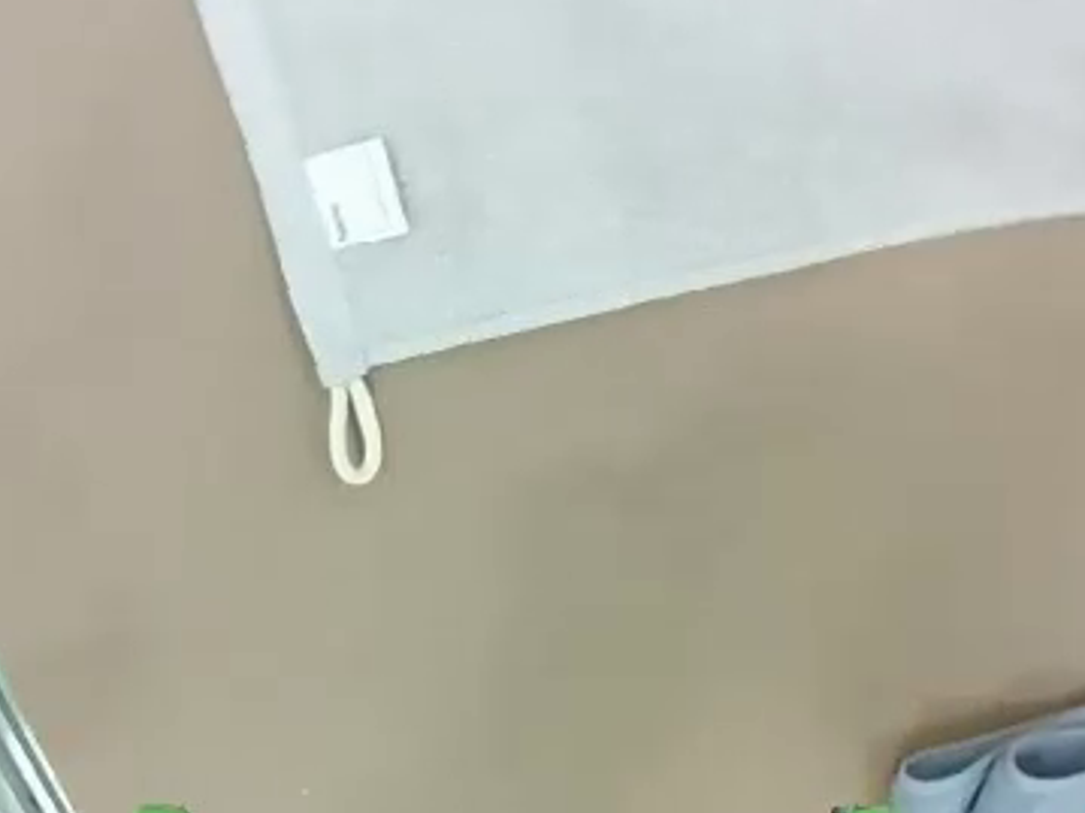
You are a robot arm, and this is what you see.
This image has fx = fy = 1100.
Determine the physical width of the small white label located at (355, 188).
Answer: 3 cm
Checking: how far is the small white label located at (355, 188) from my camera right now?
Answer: 34 cm
